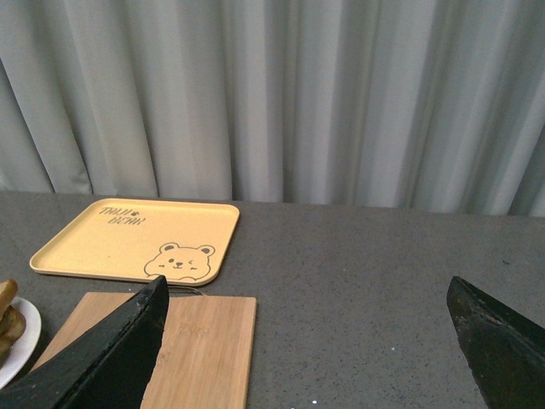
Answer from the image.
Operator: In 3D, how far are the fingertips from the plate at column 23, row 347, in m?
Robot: It measures 0.443 metres.
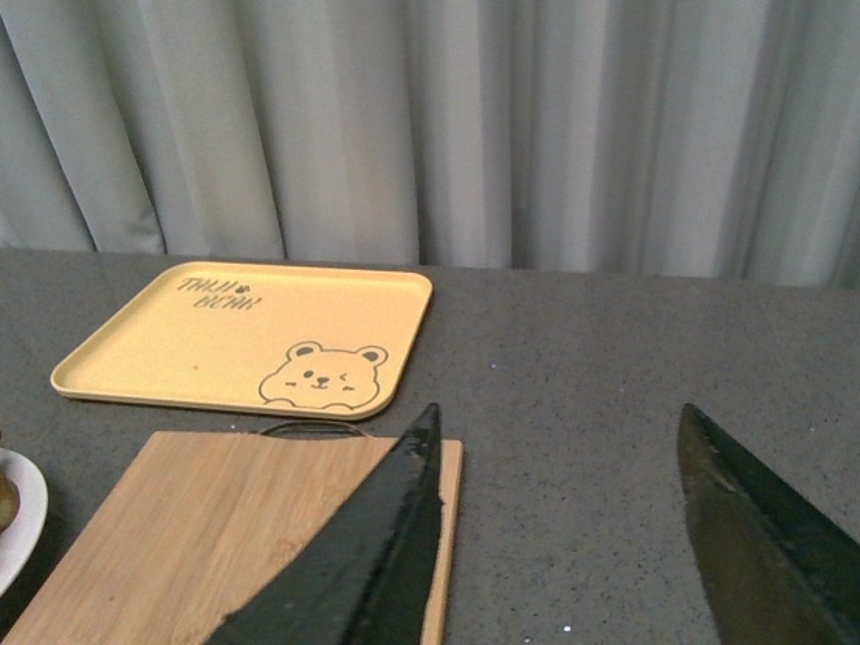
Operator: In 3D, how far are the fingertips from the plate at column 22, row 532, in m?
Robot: It measures 0.441 metres.
